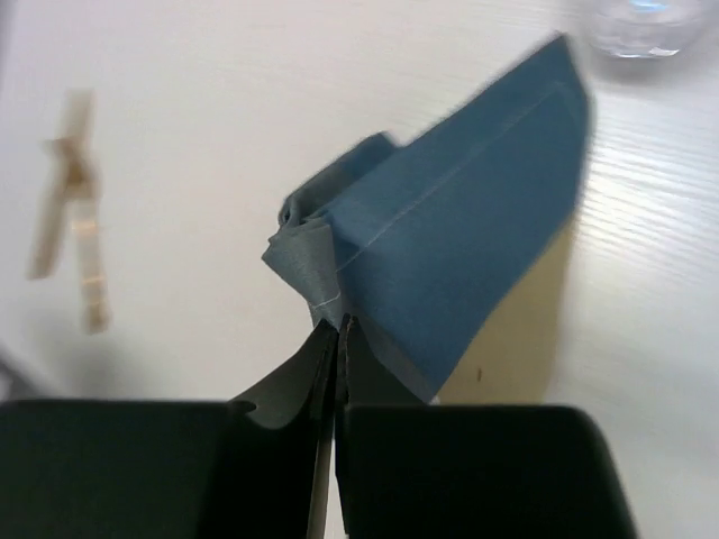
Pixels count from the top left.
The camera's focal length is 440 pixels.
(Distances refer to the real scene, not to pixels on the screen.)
Tell me how far it is between pixel (426,256) and pixel (169,146).
roughly 0.33 m
Measure how far pixel (69,320) and pixel (693,54) are from each other.
roughly 0.59 m
How far away from the viewer does pixel (255,43) sit?
roughly 0.37 m
